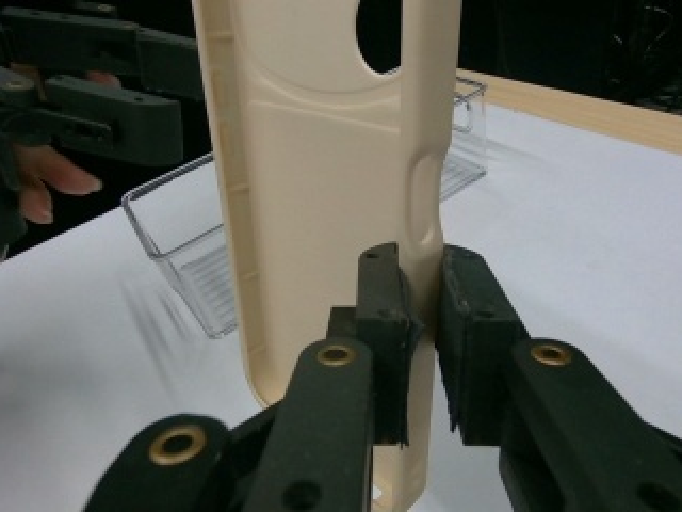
Checking: how far is the beige phone case at (322, 214) from my camera right now, in centimeters?
About 10.3 cm.
From this vantage point, how far off is the point at (222, 318), in centimeters?
About 31.6 cm.
Which of these is closer to the viewer: the point at (582, 329) or the point at (30, 133)?
The point at (30, 133).
So how far is the beige phone case at (322, 214) from the point at (30, 133), in centimeters?
About 11.9 cm.
Could you estimate how far the point at (229, 404) is from the camera, in centimeters?
About 26.3 cm.
For the point at (631, 370) and the point at (604, 297), which is farther from the camera?
The point at (604, 297).
